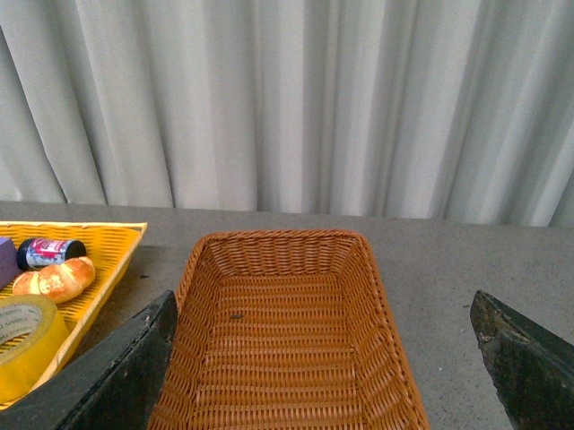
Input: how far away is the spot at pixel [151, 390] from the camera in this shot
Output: 84 mm
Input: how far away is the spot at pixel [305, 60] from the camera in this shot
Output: 567 mm
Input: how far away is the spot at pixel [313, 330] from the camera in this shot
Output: 436 mm
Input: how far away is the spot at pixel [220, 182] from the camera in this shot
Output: 681 mm
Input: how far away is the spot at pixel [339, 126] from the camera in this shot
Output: 654 mm
